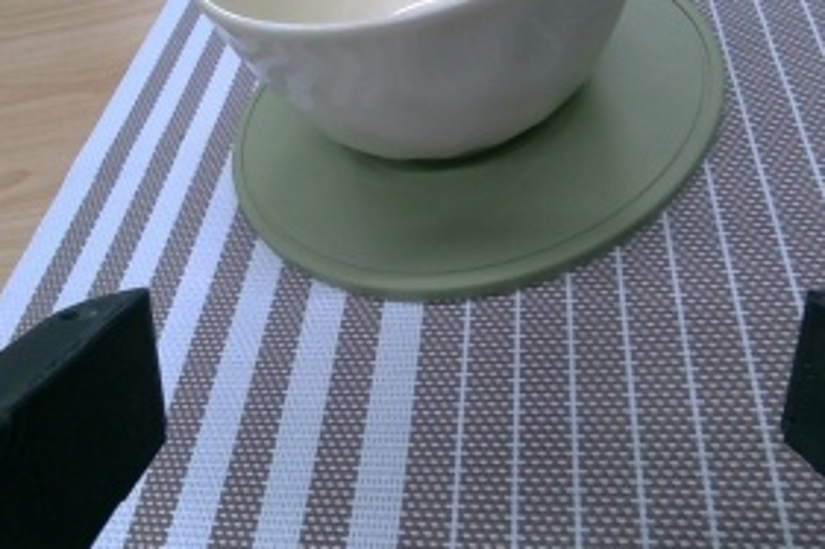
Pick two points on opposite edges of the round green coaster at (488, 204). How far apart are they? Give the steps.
Actual span ~ 14.4 cm
Opposite edges: (253, 228), (723, 89)
Span in the image = sqrt((723 - 253)**2 + (228 - 89)**2) = 490 px
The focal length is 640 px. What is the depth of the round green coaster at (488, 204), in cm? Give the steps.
Distance = focal length * actual span / span in the image = 640 * 14.4 / 490 = 18.8 cm
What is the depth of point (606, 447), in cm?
13.7
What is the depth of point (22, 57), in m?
0.322
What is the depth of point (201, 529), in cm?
14.9
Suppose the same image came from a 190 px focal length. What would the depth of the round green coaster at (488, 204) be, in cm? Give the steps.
Distance = focal length * actual span / span in the image = 190 * 14.4 / 490 = 5.6 cm
